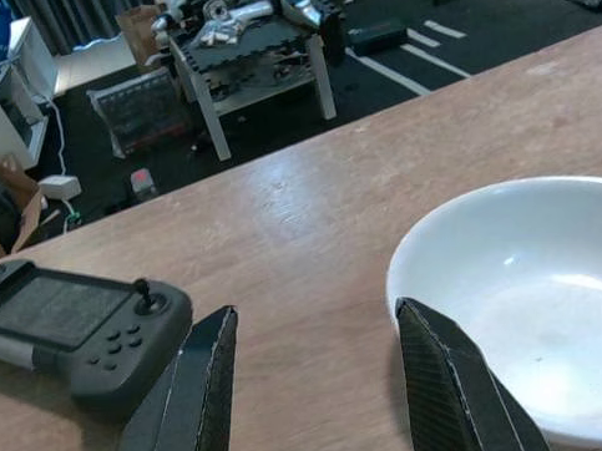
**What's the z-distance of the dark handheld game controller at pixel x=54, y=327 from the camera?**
30.4 centimetres.

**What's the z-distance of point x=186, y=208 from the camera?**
44.0 centimetres.

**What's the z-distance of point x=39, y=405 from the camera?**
29.7 centimetres.

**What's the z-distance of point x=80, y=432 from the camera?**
27.4 centimetres.

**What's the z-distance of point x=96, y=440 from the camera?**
26.7 centimetres.

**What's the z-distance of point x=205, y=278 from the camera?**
35.7 centimetres.

